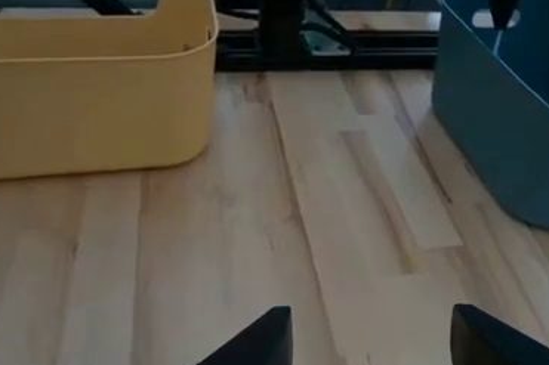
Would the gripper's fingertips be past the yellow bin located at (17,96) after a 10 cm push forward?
no

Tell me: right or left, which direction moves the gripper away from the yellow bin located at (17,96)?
right

